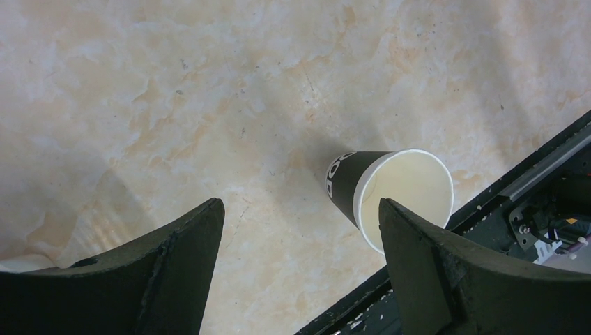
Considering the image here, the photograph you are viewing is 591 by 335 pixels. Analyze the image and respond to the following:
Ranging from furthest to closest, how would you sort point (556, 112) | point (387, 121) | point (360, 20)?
1. point (556, 112)
2. point (387, 121)
3. point (360, 20)

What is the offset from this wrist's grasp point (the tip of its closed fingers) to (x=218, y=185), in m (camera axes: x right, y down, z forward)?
(-0.082, -0.001, 0.154)

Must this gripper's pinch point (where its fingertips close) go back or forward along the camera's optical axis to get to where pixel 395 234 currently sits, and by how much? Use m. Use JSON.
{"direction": "back", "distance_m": 0.026}

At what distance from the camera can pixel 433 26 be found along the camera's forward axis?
34.6cm

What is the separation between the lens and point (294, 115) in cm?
31.5

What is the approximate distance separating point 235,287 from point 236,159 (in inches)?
5.49

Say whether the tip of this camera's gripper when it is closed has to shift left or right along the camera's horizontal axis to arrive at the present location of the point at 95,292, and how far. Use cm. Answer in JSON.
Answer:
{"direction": "left", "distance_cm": 3.9}

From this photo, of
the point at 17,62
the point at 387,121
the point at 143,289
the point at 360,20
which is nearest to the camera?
the point at 143,289

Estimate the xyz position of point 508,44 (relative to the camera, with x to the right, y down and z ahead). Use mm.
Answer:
(265, -157, 379)

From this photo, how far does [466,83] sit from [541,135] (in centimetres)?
15.3

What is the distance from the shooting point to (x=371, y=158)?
10.12 inches

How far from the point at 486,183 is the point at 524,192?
68mm

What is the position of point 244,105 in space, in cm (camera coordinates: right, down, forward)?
(-5.6, -6.1, 29.9)

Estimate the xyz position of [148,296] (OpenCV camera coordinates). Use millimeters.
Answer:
(-39, 33, 77)

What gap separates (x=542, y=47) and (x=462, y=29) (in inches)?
5.26

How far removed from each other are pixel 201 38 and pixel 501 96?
37.1 centimetres

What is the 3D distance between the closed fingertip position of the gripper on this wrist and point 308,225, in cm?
19.3

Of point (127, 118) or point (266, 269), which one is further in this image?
point (266, 269)

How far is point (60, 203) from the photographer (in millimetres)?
266

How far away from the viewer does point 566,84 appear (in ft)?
1.366

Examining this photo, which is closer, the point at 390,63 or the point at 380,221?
the point at 380,221

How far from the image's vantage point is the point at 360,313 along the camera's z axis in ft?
1.224

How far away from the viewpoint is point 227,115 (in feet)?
0.970

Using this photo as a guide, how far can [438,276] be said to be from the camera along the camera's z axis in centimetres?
8.5

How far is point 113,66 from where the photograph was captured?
26.3 centimetres

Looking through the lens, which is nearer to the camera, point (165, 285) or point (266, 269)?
point (165, 285)

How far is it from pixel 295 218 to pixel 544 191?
36.2 cm
